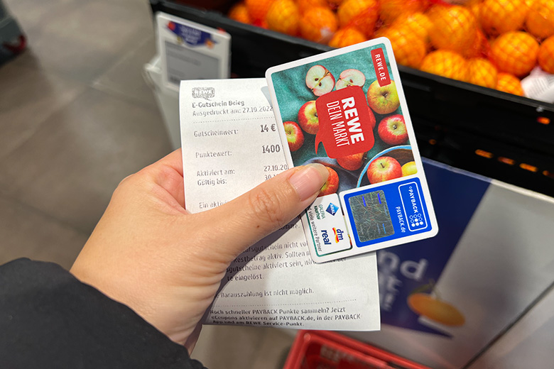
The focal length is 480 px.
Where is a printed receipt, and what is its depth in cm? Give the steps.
Position in the image: (283, 255)
Edges: (194, 82), (322, 327)
Size in pixels = √((322 - 194)² + (327 - 82)²) = 276 px
Actual size ≈ 12.0 cm
Distance = focal length × actual size / size in pixels = 480 × 12.0 / 276 = 20.9 cm
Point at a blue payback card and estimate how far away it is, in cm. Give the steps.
Position in the image: (353, 148)
Edges: (325, 52), (383, 246)
Size in pixels = √((383 - 325)² + (246 - 52)²) = 202 px
Actual size ≈ 8.5 cm
Distance = focal length × actual size / size in pixels = 480 × 8.5 / 202 = 20.2 cm
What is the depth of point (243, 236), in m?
0.184
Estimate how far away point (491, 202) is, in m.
0.230
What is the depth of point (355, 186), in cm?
20.1
